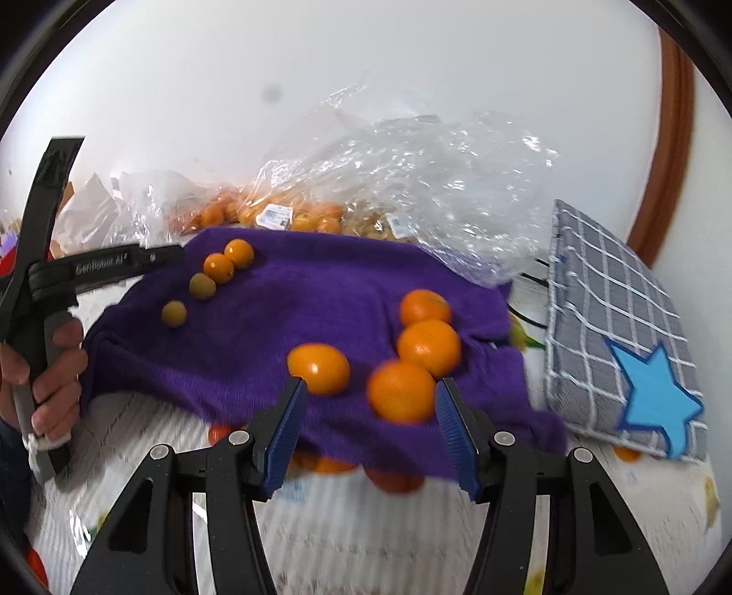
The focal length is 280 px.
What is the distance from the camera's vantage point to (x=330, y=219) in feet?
1.175

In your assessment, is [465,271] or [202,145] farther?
[202,145]

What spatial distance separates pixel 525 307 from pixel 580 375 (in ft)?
0.386

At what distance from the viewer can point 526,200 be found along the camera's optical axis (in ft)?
0.771

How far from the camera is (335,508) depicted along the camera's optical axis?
12.5cm

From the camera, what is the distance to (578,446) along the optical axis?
0.480 ft

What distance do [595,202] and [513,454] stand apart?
524mm

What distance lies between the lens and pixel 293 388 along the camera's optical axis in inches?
4.03

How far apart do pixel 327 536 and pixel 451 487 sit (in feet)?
0.248

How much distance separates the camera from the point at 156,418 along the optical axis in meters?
0.147

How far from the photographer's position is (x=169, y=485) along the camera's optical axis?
0.049 meters

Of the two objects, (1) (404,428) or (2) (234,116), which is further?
(2) (234,116)

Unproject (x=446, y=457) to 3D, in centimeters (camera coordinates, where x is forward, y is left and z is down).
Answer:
(13.2, -4.0, 7.8)

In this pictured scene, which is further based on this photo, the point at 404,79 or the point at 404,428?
the point at 404,79

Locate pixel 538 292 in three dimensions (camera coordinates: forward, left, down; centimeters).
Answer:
(30.0, -20.3, -2.3)

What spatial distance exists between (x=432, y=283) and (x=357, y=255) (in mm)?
84

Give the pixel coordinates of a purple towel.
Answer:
[320,297]

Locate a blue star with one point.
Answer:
[657,394]

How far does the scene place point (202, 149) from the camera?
399 mm
